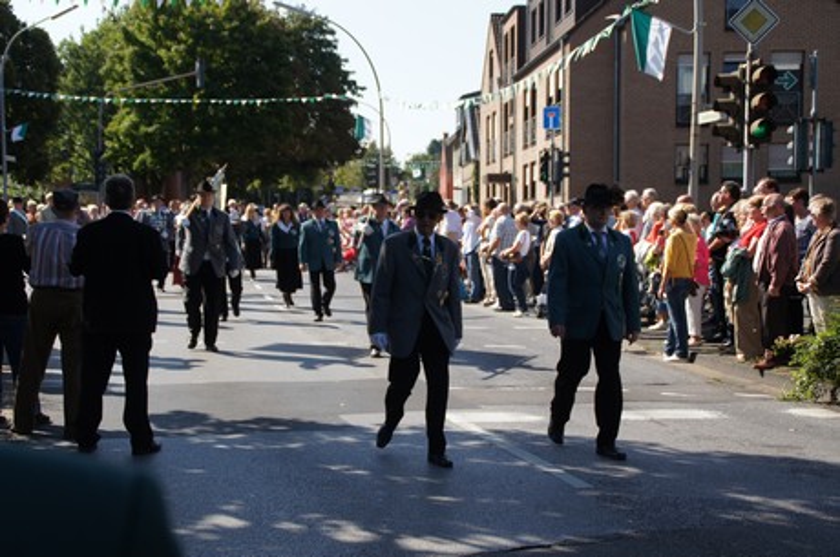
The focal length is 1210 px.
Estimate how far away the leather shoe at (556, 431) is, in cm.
830.0
